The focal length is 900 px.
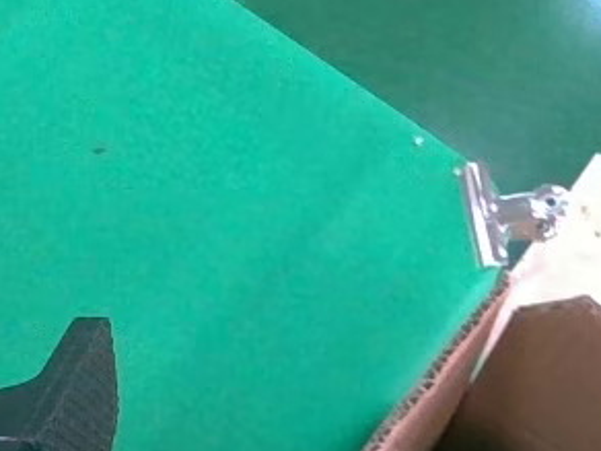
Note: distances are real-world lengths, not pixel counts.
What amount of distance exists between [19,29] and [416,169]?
30.1cm

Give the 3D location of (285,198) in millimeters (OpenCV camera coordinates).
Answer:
(-9, -17, 600)

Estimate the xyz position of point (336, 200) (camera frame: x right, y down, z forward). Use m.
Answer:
(0.025, -0.016, 0.598)

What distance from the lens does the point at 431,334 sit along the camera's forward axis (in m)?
0.557

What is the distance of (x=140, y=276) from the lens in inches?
22.76

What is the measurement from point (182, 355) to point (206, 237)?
0.080 m

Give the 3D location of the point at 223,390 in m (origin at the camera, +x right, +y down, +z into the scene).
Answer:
(-0.046, 0.101, 0.544)

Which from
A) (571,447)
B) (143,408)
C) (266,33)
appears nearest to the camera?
(571,447)

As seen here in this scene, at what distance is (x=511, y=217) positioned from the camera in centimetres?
59.3

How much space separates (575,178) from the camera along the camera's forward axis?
23.81 inches

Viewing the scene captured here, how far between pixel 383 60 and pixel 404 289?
17.6 cm

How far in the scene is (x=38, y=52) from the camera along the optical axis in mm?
653

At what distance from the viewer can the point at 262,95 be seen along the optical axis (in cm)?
63.5

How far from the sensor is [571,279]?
57.1cm

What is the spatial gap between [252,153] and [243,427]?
187 millimetres

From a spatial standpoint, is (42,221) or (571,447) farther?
(42,221)

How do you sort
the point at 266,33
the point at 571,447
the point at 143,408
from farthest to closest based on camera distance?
the point at 266,33, the point at 143,408, the point at 571,447

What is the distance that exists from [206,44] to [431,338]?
0.267 meters

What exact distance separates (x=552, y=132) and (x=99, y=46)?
323 millimetres

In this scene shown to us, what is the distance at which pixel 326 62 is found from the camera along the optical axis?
65.0 cm

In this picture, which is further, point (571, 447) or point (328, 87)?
point (328, 87)

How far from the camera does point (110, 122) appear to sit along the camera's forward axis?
62.8 centimetres

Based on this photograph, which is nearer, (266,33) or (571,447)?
(571,447)
